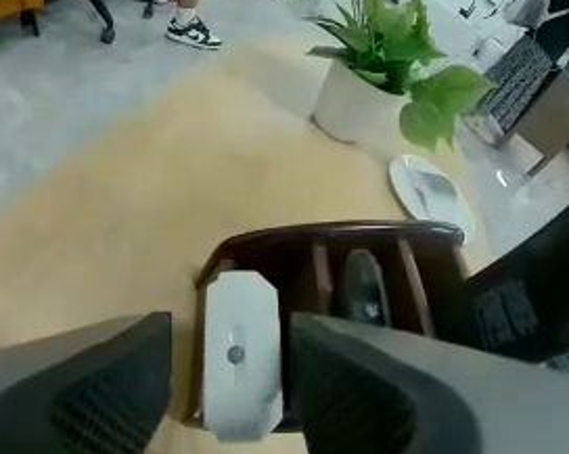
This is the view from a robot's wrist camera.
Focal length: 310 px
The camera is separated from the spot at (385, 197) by 40.2cm.
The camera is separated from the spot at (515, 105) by 204.2cm.
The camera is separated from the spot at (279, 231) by 18.1cm.
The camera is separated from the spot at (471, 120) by 229.7cm.
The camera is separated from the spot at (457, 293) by 16.1cm.
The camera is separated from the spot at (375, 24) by 32.6cm.
